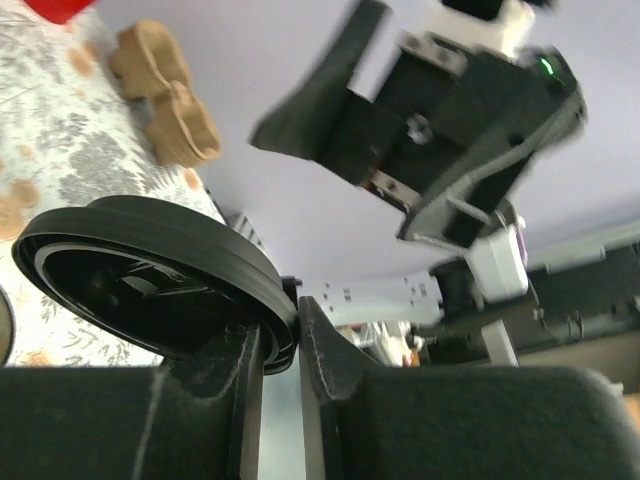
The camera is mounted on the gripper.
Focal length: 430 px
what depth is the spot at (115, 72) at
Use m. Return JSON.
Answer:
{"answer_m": 0.616}
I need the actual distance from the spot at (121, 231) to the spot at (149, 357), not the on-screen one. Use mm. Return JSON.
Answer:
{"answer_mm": 447}
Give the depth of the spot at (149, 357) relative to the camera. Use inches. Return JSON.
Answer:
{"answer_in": 19.4}
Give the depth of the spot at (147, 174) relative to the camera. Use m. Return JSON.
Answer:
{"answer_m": 0.616}
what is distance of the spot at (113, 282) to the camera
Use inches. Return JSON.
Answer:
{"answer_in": 5.9}
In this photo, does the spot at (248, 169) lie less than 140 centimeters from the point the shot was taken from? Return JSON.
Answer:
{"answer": true}
